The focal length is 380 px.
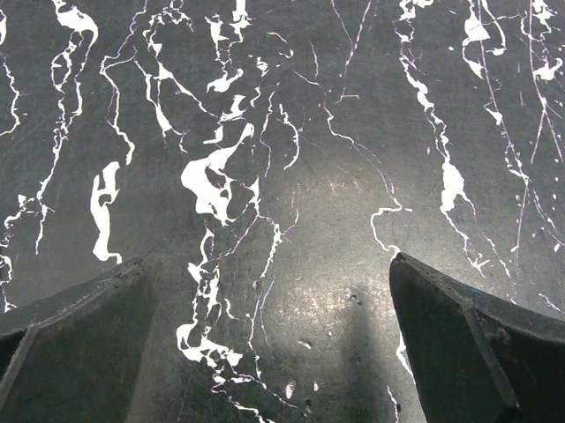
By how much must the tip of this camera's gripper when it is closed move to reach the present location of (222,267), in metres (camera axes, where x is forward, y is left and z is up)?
(0.032, 0.026, -0.007)

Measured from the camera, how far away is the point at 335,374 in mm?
165

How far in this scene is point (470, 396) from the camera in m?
0.09

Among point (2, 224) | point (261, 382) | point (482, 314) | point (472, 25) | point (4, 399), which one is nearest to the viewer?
point (4, 399)

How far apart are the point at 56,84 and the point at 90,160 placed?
0.06 m

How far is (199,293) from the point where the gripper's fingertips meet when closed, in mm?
49

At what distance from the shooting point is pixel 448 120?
0.21 m

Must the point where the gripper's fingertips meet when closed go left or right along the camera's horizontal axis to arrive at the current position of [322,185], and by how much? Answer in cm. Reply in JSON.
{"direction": "right", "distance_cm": 2.3}

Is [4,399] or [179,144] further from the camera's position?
[179,144]

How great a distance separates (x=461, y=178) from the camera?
0.652 ft

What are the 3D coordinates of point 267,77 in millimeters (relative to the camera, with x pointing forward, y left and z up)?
(220, 8, 77)

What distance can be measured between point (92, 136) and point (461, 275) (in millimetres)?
202

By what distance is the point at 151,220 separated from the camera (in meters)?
0.19

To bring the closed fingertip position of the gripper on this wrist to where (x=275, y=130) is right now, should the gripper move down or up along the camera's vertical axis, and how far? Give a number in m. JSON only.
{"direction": "up", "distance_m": 0.063}

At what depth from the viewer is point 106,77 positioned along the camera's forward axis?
0.22 meters

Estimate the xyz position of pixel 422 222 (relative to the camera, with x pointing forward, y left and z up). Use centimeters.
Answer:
(19.0, -7.0, -0.6)

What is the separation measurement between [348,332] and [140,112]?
6.26 inches

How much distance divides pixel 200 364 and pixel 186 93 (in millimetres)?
144

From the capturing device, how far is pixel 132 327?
120 mm

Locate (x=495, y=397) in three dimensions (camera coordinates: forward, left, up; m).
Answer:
(0.078, -0.044, -0.038)

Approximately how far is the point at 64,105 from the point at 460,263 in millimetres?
226

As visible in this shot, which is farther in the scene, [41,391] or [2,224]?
[2,224]

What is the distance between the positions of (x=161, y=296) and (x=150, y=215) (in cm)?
4.1

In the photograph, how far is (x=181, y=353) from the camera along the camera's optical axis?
0.17 meters

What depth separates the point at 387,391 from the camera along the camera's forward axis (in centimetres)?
16.2

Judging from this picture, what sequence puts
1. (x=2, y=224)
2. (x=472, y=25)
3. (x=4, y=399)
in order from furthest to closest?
(x=472, y=25) → (x=2, y=224) → (x=4, y=399)

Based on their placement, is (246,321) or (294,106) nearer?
(246,321)
